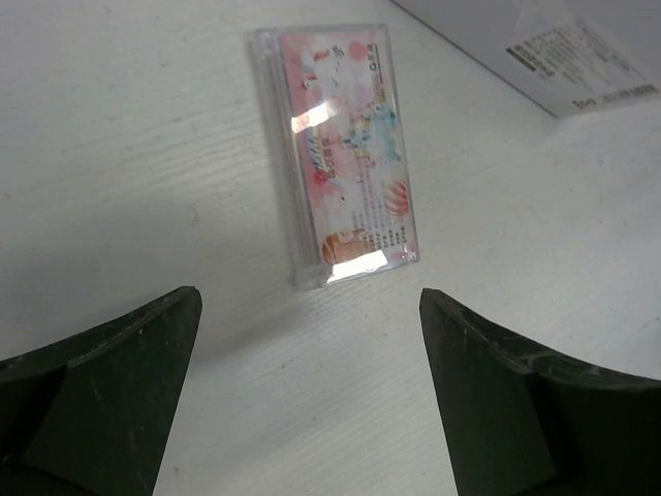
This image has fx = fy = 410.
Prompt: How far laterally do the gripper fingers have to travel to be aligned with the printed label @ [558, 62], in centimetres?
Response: 12.0 cm to the right.

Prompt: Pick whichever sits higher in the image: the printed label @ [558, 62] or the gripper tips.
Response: The printed label @ [558, 62].

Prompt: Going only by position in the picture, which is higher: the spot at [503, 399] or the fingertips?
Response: The fingertips.

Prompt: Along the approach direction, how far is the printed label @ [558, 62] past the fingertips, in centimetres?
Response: 11.6 cm.

